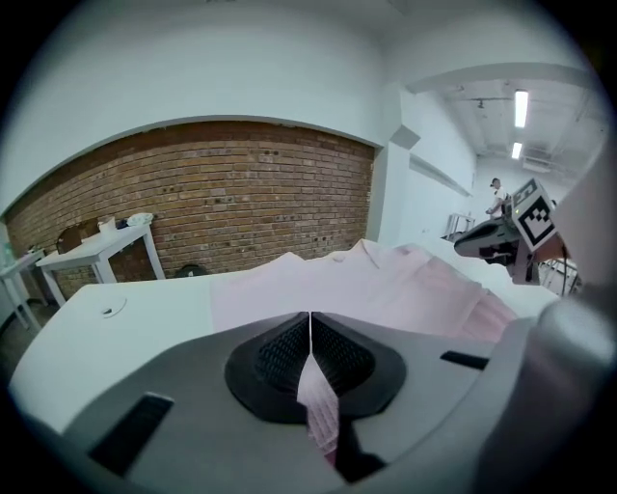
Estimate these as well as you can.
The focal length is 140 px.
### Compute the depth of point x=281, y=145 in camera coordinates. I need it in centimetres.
101.0 cm

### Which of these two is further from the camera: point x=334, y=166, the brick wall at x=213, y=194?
point x=334, y=166

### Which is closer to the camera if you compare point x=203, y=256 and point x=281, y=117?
point x=281, y=117

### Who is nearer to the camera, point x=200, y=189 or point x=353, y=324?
point x=353, y=324

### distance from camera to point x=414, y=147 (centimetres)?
146.0 cm

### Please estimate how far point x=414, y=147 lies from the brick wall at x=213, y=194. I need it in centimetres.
233.0 cm

